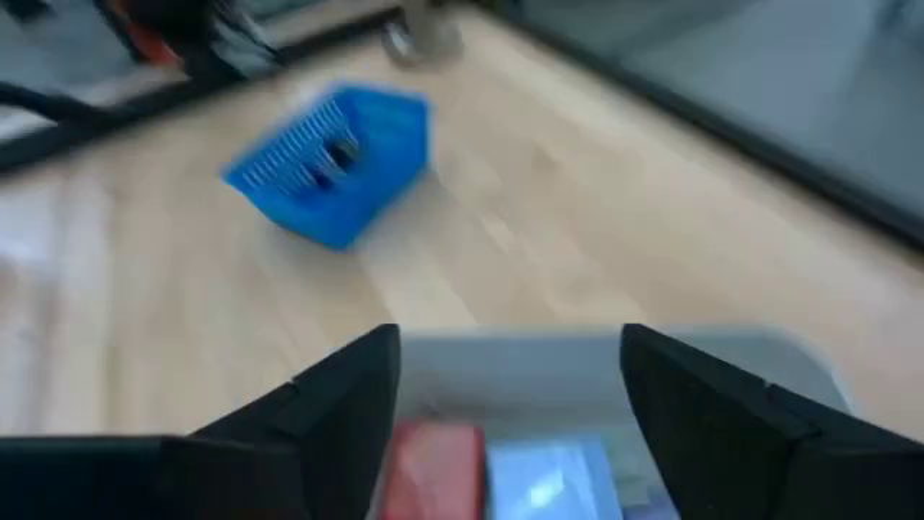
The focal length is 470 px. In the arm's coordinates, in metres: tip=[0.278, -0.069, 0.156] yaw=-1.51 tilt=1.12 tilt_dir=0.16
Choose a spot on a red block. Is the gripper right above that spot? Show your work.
Red block: at (435, 484)
Going straight down, the gripper lands at: (544, 502)
Error right in the image ~ -0.047 m
Error up in the image ~ 0.009 m
Image right, in the arm's axes = (cos(yaw), sin(yaw)) = (cos(-1.51), sin(-1.51)) = (0.061, -0.998)
Image up, in the arm's axes = (-sin(yaw), cos(yaw)) = (0.998, 0.061)
Move = error right * image right + error up * image up = -0.047 * (0.061, -0.998) + 0.009 * (0.998, 0.061) = (0.006, 0.047) m
Goal = tip + move = (0.278, -0.069) + (0.006, 0.047) = (0.284, -0.022) m
Distance to move = sqrt(0.006**2 + 0.047**2) = 0.047 m
Lined up (within 0.02 m)? 0.047 >= 0.02, so no
